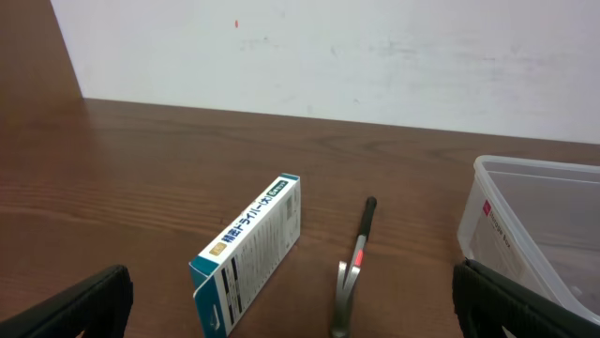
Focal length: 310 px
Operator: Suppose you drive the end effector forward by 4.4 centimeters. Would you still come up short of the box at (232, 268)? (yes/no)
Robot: yes
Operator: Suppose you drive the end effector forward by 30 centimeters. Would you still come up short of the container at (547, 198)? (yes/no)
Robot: no
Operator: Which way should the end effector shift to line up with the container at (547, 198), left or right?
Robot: right
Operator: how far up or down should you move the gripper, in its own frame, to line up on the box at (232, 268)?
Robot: down by 9.1 centimeters
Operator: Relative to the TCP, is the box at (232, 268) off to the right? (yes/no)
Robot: no
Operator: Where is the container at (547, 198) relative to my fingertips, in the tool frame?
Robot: right by 25.0 centimeters, down by 8.9 centimeters and forward by 19.2 centimeters
